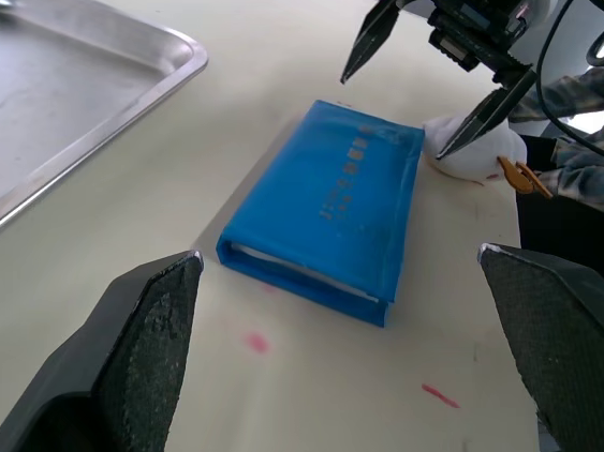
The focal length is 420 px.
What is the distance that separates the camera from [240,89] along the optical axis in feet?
1.143

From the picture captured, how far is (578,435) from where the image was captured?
0.068m

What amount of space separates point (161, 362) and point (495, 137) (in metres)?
0.286

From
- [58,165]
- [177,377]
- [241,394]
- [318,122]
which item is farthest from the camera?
[318,122]

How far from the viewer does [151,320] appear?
0.238 feet

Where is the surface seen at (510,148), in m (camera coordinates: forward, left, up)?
(0.299, -0.150, 0.056)

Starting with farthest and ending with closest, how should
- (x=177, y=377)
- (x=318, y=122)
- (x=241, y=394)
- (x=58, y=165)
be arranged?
(x=318, y=122) → (x=58, y=165) → (x=241, y=394) → (x=177, y=377)

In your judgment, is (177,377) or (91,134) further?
(91,134)

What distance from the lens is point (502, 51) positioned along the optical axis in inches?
9.92

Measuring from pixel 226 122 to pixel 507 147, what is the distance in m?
0.204

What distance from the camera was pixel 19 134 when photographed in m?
0.251

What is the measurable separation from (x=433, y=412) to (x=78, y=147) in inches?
8.70

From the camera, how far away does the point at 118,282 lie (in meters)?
0.076

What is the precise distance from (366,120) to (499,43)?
9.5 centimetres

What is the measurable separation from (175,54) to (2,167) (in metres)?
0.165

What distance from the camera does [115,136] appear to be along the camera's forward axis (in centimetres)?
26.3

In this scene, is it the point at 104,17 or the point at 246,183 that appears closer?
the point at 246,183

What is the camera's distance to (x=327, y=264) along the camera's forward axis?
0.193 m

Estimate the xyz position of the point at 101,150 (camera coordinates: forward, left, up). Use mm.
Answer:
(252, 121, 46)

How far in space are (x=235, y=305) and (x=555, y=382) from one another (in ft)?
0.481

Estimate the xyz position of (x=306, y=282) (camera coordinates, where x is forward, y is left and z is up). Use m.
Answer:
(0.203, -0.002, -0.027)

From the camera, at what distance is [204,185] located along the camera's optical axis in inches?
9.95
